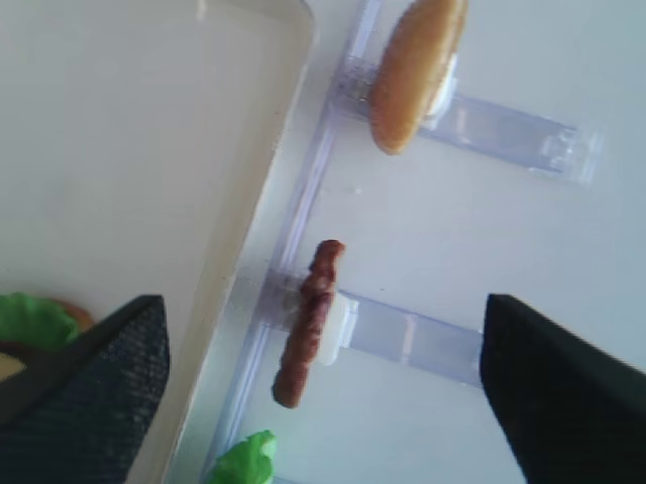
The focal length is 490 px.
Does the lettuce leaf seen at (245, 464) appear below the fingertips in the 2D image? yes
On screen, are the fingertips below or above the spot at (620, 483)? above
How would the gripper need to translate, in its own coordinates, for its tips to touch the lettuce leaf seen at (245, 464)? 4.4 cm left, 16.1 cm down, 10.8 cm forward
